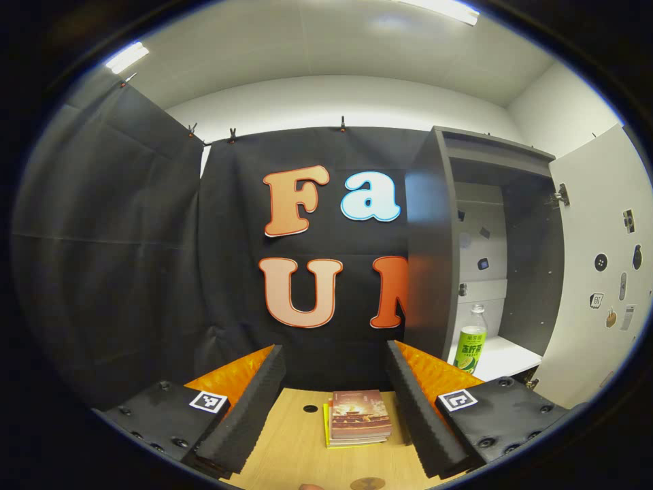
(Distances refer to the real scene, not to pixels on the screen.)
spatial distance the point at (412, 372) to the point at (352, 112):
162.9 cm.
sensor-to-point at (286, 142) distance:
93.6 cm.
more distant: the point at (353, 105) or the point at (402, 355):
The point at (353, 105).
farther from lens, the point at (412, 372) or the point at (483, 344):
The point at (483, 344).
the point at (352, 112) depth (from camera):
125.6 cm.
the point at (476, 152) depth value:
36.1 cm.
